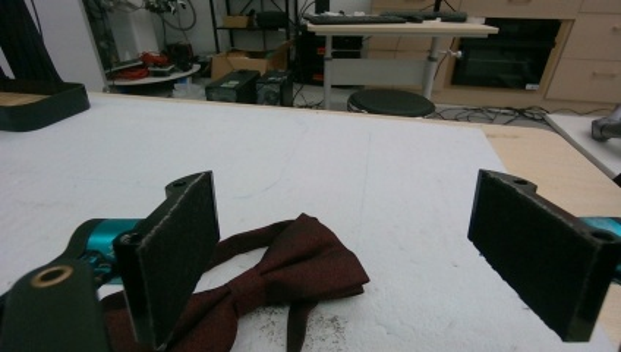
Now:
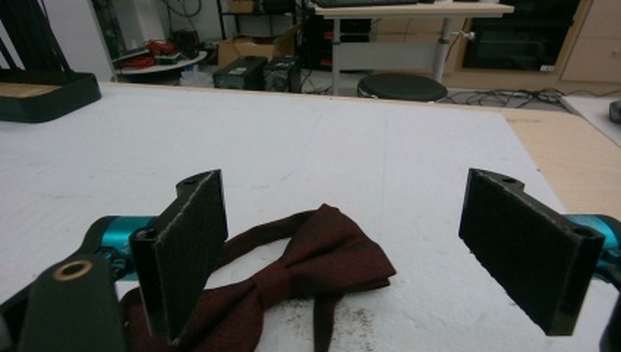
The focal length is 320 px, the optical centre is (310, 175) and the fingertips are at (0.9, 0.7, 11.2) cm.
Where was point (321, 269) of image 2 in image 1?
[296, 276]
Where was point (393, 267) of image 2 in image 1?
[367, 275]
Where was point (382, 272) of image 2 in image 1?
[356, 279]
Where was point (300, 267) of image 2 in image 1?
[276, 274]
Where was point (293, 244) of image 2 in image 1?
[270, 252]
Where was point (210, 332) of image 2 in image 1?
[183, 337]
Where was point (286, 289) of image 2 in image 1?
[261, 296]
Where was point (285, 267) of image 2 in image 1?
[260, 274]
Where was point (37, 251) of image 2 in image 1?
[14, 259]
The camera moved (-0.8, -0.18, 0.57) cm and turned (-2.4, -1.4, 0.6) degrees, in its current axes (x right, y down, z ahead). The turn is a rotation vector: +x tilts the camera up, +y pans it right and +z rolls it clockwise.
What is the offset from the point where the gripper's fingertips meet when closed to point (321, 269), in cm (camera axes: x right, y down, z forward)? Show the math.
Same point in image 1: (296, 276)
Lens distortion: small
Without the rotation = (296, 276) rotated by (2.4, 1.4, -0.6) degrees = (305, 261)
Shift in x = 305 - 321 = -16 px
Pixels from centre = 305 - 310 = -5 px
Depth = (focal length * move right - pixels from centre * move ahead) / shift = (320 * (-0.8) - (-5) * 0.57) / (-16) = (-256 - (-2.85)) / (-16) = -253.15 / (-16) = 15.8 cm
Right of the camera = (x - centre x) * depth / focal length = (321 - 310) * 15.8 / 320 = 0.5 cm
Down from the camera = (y - centre y) * depth / focal length = (269 - 175) * 15.8 / 320 = 4.6 cm
Offset = (right, down, depth) - fingertips = (0.5, 4.6, 15.8) - (0.9, 0.7, 11.2) = (-0.4, 3.9, 4.6) cm
Would the fingertips close on that exact spot? no
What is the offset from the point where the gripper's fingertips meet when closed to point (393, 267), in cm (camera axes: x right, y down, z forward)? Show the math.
Same point in image 1: (367, 275)
Lens distortion: small
Without the rotation = (367, 275) rotated by (2.4, 1.4, -0.6) degrees = (375, 260)
Shift in x = 375 - 393 = -18 px
Pixels from centre = 375 - 310 = 65 px
Depth = (focal length * move right - pixels from centre * move ahead) / shift = (320 * (-0.8) - 65 * 0.57) / (-18) = (-256 - 37.05) / (-18) = -293.05 / (-18) = 16.3 cm
Right of the camera = (x - centre x) * depth / focal length = (393 - 310) * 16.3 / 320 = 4.2 cm
Down from the camera = (y - centre y) * depth / focal length = (267 - 175) * 16.3 / 320 = 4.7 cm
Offset = (right, down, depth) - fingertips = (4.2, 4.7, 16.3) - (0.9, 0.7, 11.2) = (3.3, 4.0, 5.1) cm
Would the fingertips close on that exact spot? no
